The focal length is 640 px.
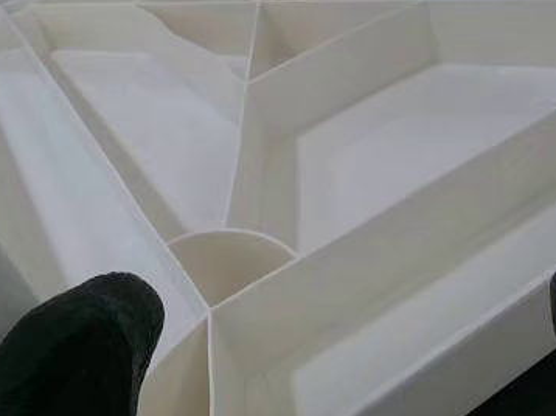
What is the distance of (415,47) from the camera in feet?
0.982

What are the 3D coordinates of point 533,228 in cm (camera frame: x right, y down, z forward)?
(8.2, 0.7, 19.9)

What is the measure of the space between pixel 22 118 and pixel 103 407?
0.298 m

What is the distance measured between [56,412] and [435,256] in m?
0.148

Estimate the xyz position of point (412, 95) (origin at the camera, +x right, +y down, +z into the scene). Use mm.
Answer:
(61, -51, 285)

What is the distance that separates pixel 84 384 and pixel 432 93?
0.238 meters

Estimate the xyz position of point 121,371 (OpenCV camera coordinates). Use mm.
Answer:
(-20, 22, 85)

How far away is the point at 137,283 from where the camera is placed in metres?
0.097

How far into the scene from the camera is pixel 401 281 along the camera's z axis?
0.195m

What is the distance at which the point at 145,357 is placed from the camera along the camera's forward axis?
0.095 meters

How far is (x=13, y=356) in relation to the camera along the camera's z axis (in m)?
0.070

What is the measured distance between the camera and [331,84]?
28.8cm

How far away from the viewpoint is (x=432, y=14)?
0.986 feet

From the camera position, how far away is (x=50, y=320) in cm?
7.6

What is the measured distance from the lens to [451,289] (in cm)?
18.9
